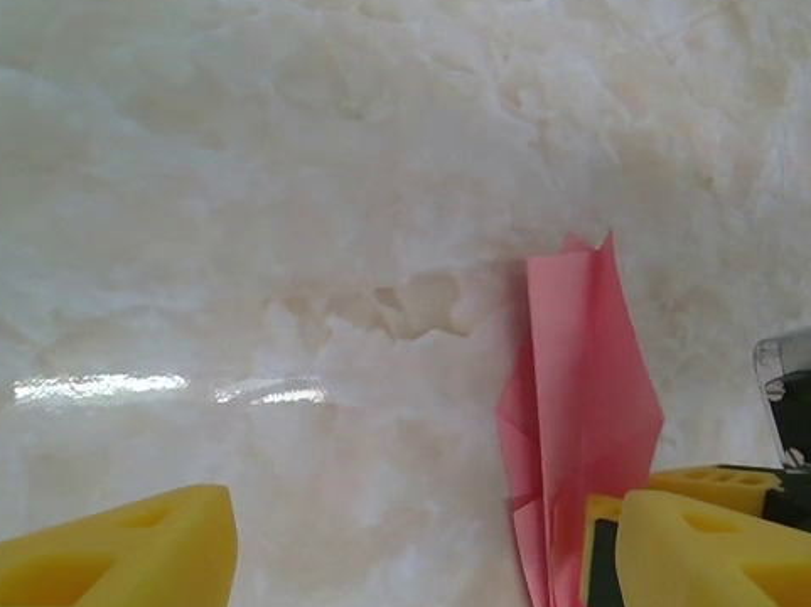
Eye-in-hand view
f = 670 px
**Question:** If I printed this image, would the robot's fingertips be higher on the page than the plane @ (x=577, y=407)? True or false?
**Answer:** false

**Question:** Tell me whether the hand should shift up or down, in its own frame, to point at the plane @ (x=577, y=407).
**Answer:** down

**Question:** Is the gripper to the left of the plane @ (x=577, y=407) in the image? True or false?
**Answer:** true

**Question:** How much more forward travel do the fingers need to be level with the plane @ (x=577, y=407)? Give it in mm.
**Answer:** 166 mm

